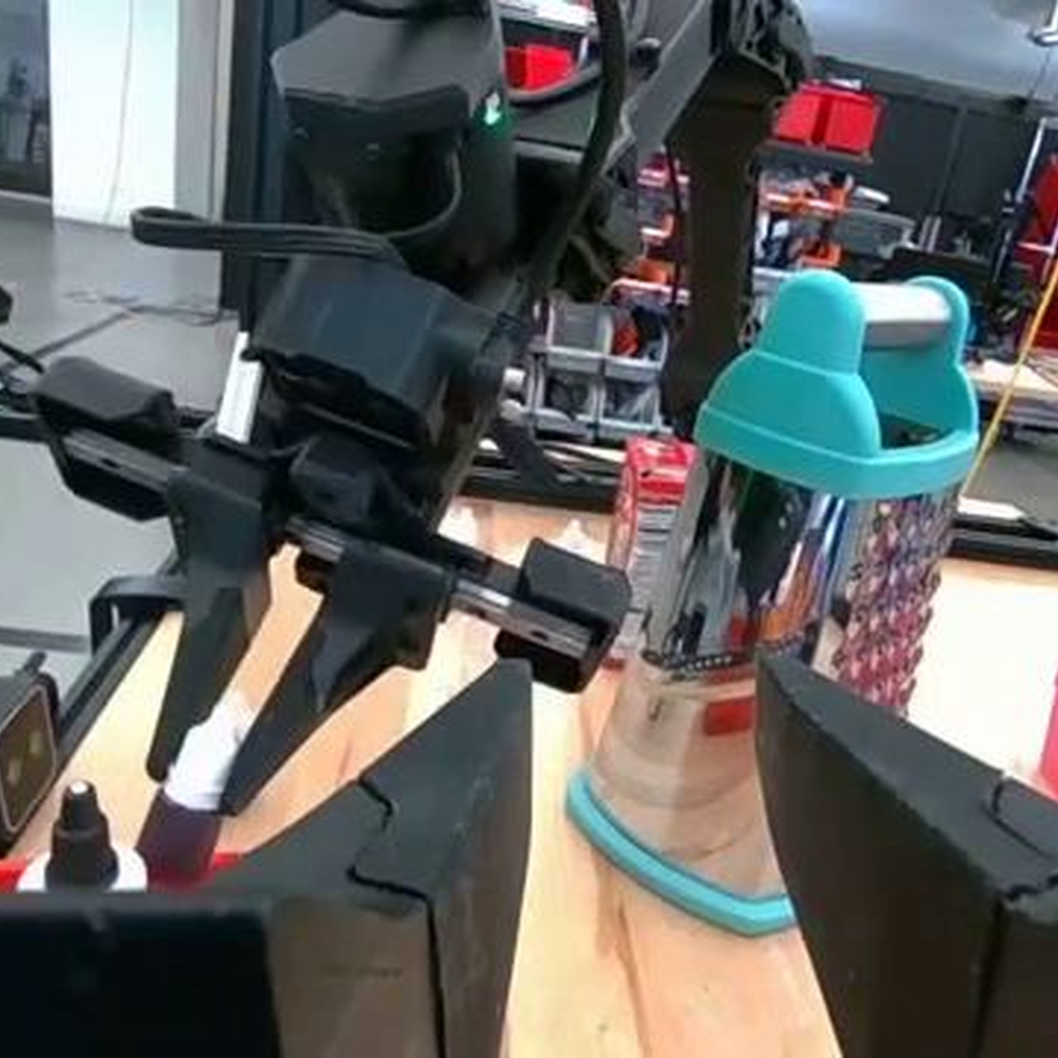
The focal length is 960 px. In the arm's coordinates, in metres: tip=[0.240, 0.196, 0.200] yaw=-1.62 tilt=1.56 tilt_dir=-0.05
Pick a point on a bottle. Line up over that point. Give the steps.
Bottle: at (180, 824)
Where the gripper would land: below the image
Gap right in the image ≈ -0.095 m
Gap up in the image ≈ 0.106 m
Image right, in the arm's axes = (cos(yaw), sin(yaw)) = (cos(-1.62), sin(-1.62)) = (-0.049, -0.999)
Image up, in the arm's axes = (-sin(yaw), cos(yaw)) = (0.999, -0.049)
Move = gap right × image right + gap up × image up = -0.095 × (-0.049, -0.999) + 0.106 × (0.999, -0.049) = (0.111, 0.090) m
New position = tip + move = (0.240, 0.196) + (0.111, 0.090) = (0.351, 0.286) m
Length of the move = √(0.111² + 0.090²) = 0.143 m
Already lined up (within 0.02 m)? 0.143 ≥ 0.02, so no
